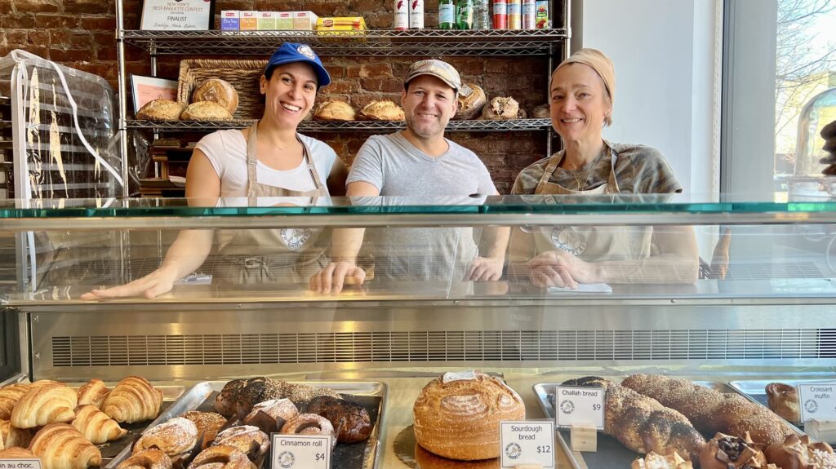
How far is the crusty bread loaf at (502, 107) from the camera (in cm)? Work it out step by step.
Opposite edges: (482, 110), (519, 110)
True size ~ 23.0 cm
Size in pixels = 519 - 482 = 37 px
Focal length ~ 600 px
Distance = focal length * true size / size in pixels = 600 * 23.0 / 37 = 373.0 cm
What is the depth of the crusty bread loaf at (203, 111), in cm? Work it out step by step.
Opposite edges: (180, 114), (232, 114)
True size ~ 31.0 cm
Size in pixels = 232 - 180 = 52 px
Distance = focal length * true size / size in pixels = 600 * 31.0 / 52 = 357.7 cm
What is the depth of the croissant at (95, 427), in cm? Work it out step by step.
Opposite edges: (76, 407), (119, 439)
True size ~ 10.7 cm
Size in pixels = sqrt((119 - 76)**2 + (439 - 407)**2) = 54 px
Distance = focal length * true size / size in pixels = 600 * 10.7 / 54 = 118.9 cm
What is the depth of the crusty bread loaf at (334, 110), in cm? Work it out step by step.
Opposite edges: (314, 110), (355, 112)
True size ~ 24.8 cm
Size in pixels = sqrt((355 - 314)**2 + (112 - 110)**2) = 41 px
Distance = focal length * true size / size in pixels = 600 * 24.8 / 41 = 362.9 cm
